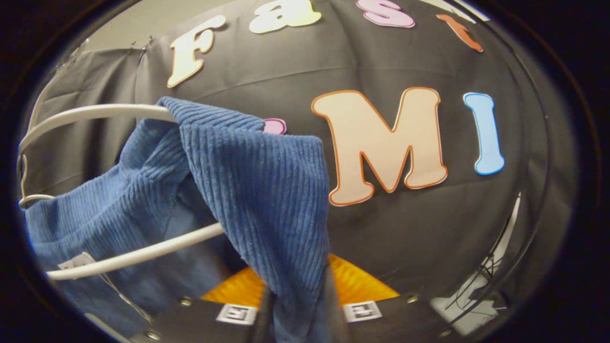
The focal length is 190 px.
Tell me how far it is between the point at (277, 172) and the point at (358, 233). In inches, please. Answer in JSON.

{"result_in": 18}

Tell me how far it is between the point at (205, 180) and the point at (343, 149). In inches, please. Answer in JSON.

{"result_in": 15}

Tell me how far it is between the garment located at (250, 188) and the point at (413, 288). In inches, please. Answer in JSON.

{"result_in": 30}

